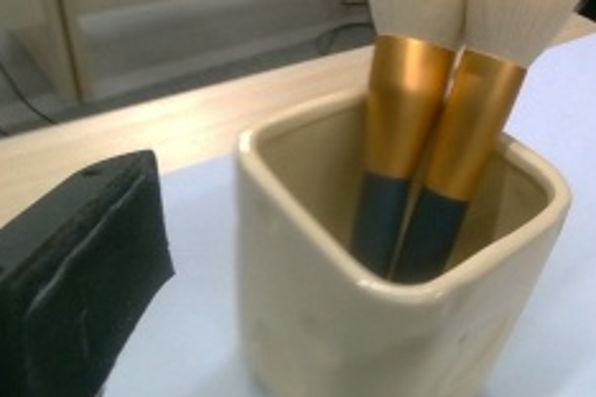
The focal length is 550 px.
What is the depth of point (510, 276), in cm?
15.2
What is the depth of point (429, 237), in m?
0.181
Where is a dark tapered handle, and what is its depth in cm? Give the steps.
Pixel: (436, 217)
Opposite edges: (406, 233), (452, 248)
Span in the image = sqrt((452 - 406)**2 + (248 - 233)**2) = 48 px
Actual span ~ 1.6 cm
Distance from the camera = focal length * actual span / span in the image = 550 * 1.6 / 48 = 18.3 cm
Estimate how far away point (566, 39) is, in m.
0.558
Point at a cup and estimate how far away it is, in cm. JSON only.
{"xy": [373, 349], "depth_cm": 13.8}
